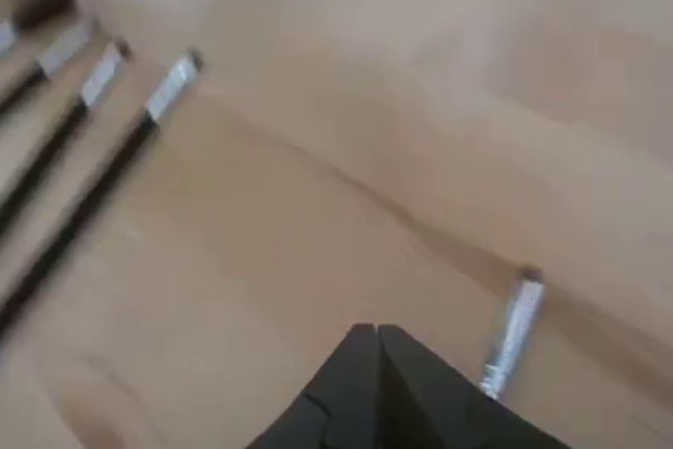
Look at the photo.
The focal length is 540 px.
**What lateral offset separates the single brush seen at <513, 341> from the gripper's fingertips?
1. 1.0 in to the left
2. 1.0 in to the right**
2

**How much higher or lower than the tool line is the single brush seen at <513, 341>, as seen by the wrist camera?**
0.1 in up.

